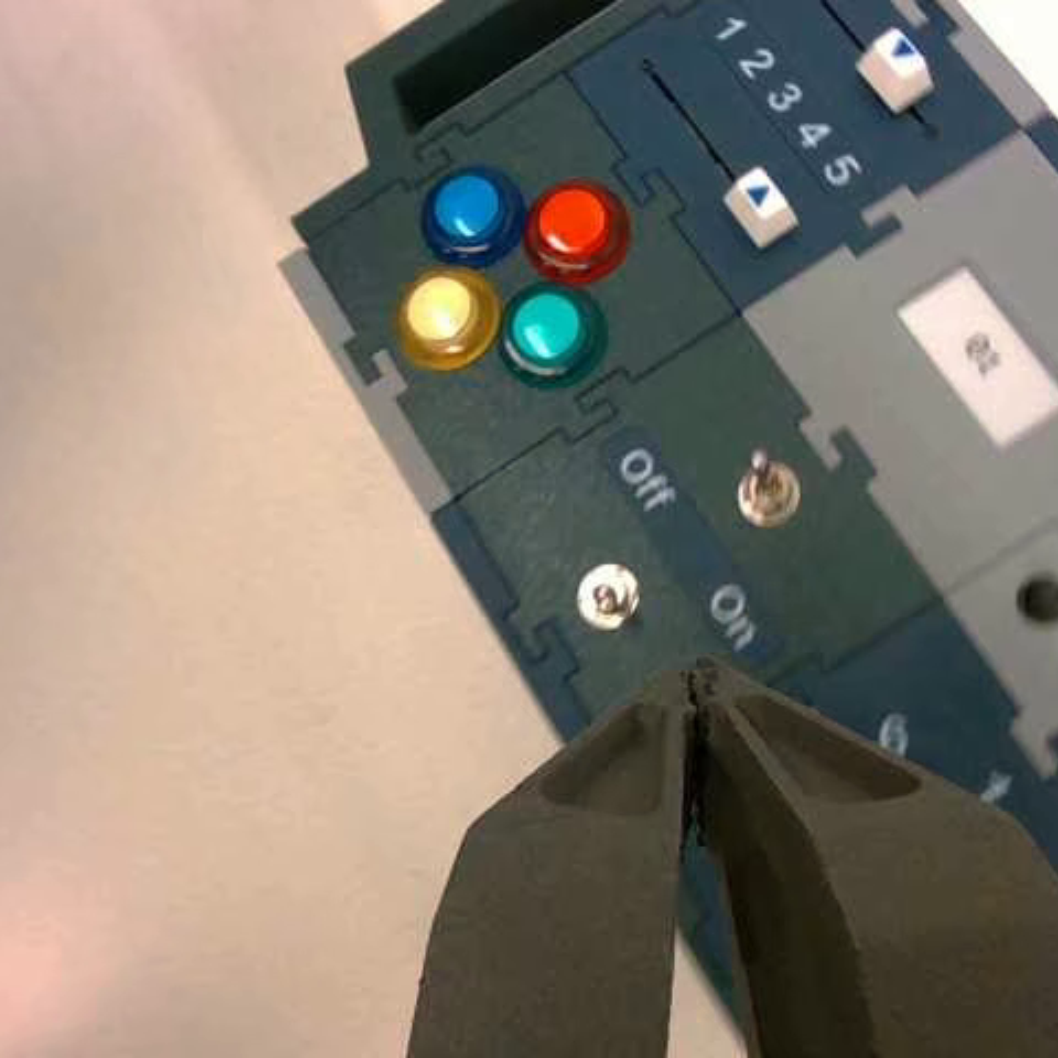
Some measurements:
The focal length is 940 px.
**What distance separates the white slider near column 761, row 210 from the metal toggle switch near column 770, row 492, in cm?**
approx. 8.1cm

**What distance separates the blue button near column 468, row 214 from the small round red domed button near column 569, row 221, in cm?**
approx. 3.2cm

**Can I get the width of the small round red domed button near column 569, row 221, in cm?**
approx. 3.2cm

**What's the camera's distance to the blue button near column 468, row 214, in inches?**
approx. 11.3in

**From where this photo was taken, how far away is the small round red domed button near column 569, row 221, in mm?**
approx. 282mm

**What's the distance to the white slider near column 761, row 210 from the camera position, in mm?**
approx. 268mm

